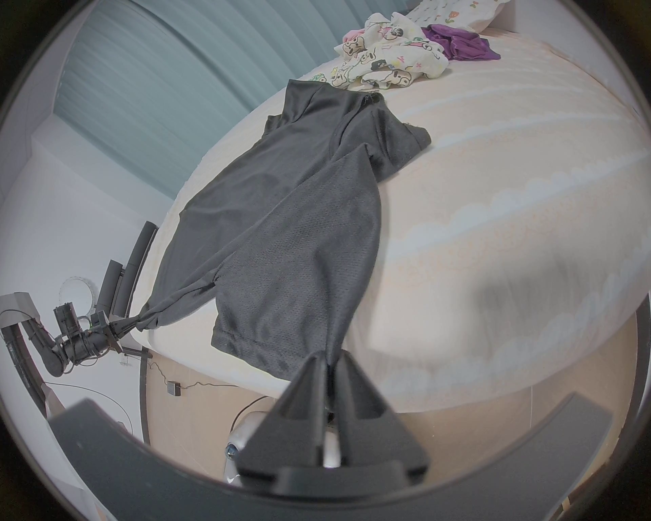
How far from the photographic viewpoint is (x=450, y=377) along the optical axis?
0.212 ft

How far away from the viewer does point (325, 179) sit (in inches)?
4.68

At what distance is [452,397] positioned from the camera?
6.0 cm

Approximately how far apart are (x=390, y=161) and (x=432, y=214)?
58 mm

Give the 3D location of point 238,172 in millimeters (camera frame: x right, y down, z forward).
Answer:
(-162, -165, 287)

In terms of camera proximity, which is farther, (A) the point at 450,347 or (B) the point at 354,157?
(B) the point at 354,157

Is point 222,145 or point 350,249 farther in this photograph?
point 222,145

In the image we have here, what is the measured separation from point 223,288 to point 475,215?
0.207 meters

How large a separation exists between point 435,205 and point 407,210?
0.061ft

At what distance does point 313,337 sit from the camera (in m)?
0.101

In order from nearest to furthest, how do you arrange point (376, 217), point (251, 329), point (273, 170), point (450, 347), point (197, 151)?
1. point (450, 347)
2. point (376, 217)
3. point (251, 329)
4. point (273, 170)
5. point (197, 151)

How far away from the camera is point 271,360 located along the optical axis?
107mm

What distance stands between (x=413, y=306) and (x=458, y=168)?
102 mm

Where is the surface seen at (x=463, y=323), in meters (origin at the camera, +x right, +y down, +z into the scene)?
(0.067, 0.030, 0.069)

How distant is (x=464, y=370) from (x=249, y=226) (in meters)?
0.223

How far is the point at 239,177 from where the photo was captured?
27.4 centimetres

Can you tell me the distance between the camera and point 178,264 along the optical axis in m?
0.269

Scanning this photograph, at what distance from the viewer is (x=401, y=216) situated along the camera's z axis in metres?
0.106

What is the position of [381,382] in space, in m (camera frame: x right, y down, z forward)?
(0.030, 0.064, 0.079)

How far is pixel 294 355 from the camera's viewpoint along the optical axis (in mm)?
101

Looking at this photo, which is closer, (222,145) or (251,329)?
(251,329)

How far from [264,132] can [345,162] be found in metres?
0.327

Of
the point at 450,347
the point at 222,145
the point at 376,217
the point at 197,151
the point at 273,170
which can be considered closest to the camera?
the point at 450,347
